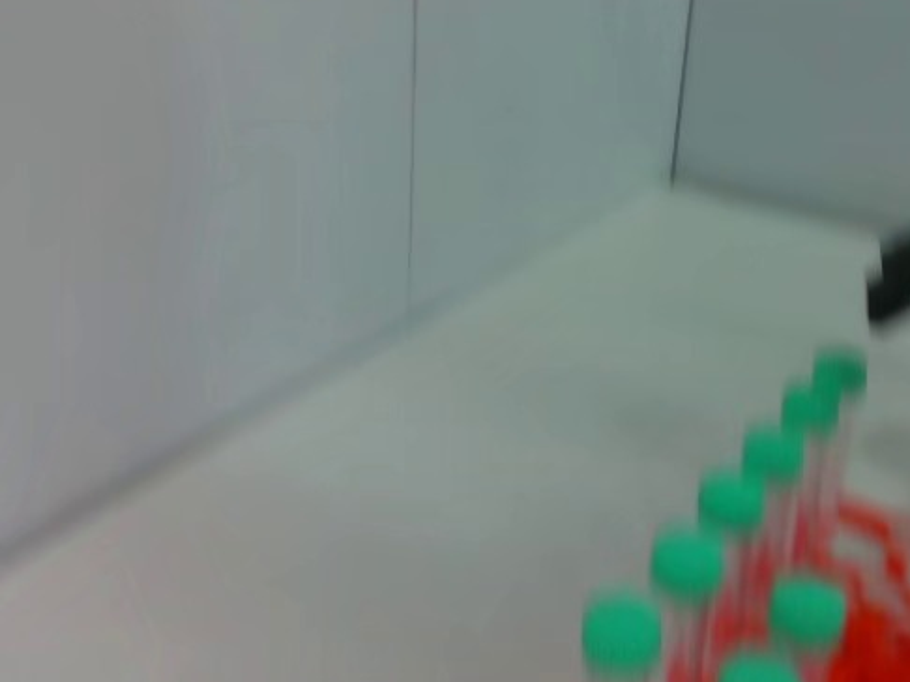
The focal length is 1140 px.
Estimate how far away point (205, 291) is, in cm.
54.2
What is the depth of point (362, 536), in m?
0.505
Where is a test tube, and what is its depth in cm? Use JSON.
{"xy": [622, 622], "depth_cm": 29.6}
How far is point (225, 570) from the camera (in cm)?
47.9
